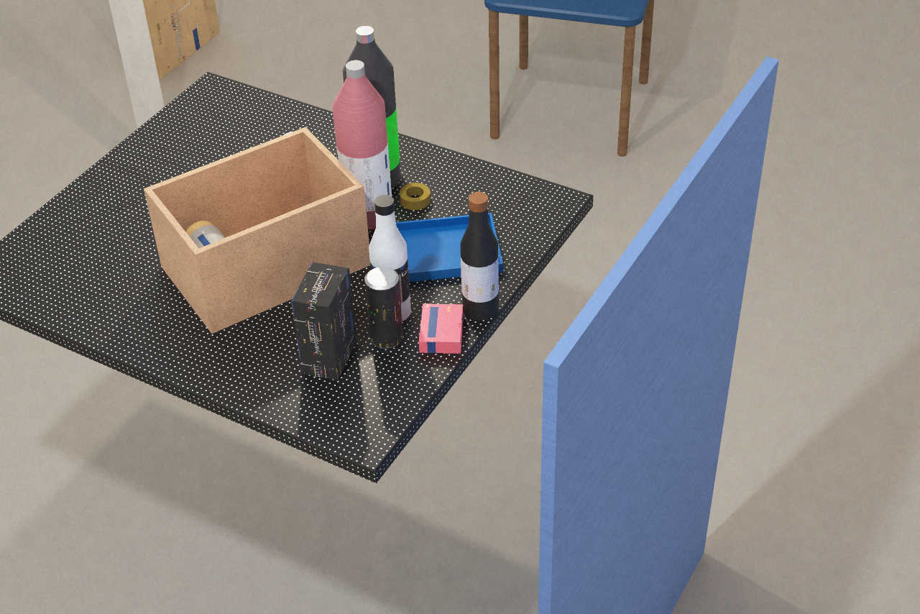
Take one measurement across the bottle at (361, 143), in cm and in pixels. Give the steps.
Actual span ≈ 8.6 cm
Edges: (336, 146), (387, 142)
Span in pixels = sqrt((387 - 336)^2 + (146 - 142)^2) = 51 px
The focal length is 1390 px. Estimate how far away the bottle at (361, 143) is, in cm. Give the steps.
Distance = focal length * actual span / span in pixels = 1390 * 8.6 / 51 = 234.4 cm
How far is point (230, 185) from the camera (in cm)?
235.9
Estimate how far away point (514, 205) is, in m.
2.49
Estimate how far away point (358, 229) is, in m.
2.32
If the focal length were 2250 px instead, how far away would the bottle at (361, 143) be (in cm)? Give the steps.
Distance = focal length * actual span / span in pixels = 2250 * 8.6 / 51 = 379.4 cm
